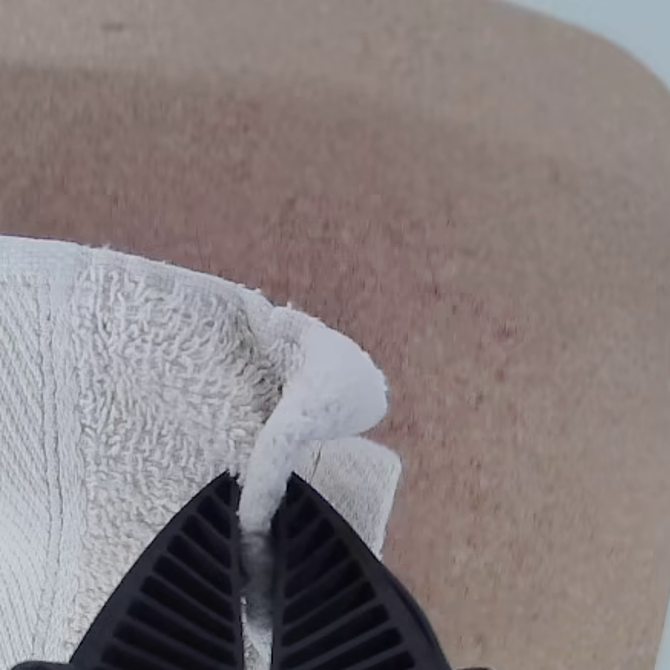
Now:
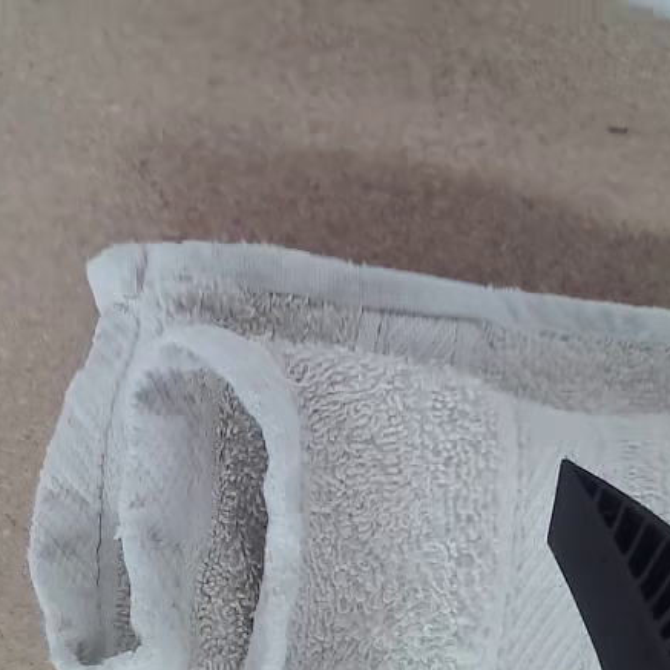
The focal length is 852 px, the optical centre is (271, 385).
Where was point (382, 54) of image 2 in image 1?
out of view
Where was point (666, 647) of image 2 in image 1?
on the gripper
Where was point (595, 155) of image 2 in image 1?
[77, 49]
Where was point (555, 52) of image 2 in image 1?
out of view
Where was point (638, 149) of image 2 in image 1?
[128, 40]
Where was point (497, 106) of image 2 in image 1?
out of view
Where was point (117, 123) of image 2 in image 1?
out of view
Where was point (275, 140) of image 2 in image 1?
out of view
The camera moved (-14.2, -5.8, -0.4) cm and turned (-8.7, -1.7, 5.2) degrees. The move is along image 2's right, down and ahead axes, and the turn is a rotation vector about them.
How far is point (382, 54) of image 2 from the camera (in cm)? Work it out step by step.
Same point in image 1: out of view, so can't triangulate
Estimated depth ≈ 20.2 cm
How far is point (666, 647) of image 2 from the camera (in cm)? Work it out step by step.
Same point in image 1: it moves with the camera, so can't triangulate
Estimated depth ≈ 9.4 cm
